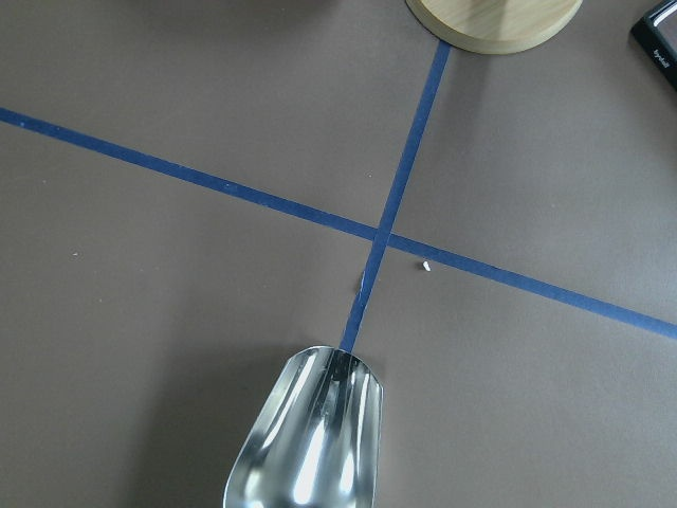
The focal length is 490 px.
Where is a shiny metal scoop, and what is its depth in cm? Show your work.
Location: (309, 454)
Opposite edges: (254, 425), (379, 434)
Span in pixels = √((379 − 254)² + (434 − 425)²) = 125 px
Real span ≈ 8.7 cm
Depth = focal length × real span / span in pixels = 490 × 8.7 / 125 = 34.1 cm
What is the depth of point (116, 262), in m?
0.36
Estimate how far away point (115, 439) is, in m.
0.35
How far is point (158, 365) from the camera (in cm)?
35.8
